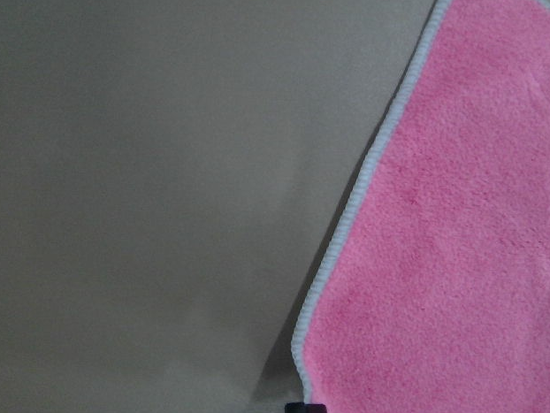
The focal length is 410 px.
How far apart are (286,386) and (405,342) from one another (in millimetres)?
63

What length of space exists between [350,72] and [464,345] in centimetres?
15.0

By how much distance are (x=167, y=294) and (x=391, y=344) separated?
0.365 feet

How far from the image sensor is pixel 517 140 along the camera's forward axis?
0.22 metres

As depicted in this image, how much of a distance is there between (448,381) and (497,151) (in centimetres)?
12.3

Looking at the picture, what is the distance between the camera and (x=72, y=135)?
0.16 metres

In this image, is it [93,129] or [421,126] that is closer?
[93,129]

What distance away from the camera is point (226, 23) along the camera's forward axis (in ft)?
0.59

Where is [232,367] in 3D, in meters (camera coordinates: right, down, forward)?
(-0.019, 0.071, 0.180)

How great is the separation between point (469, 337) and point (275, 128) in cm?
14.7

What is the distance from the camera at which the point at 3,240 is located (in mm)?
157

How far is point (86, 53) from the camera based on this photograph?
165 mm

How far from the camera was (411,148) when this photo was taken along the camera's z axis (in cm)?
20.8

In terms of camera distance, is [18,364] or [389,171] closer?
[18,364]

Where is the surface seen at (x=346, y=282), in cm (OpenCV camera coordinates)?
(3.4, 3.7, 19.8)

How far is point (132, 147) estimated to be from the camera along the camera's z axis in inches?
6.68

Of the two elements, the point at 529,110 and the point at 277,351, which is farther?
the point at 529,110

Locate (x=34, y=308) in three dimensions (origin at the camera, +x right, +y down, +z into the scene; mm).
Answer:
(-94, 40, 160)

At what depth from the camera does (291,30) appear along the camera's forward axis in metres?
0.19

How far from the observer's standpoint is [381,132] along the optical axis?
0.652 feet

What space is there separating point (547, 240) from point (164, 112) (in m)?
0.21
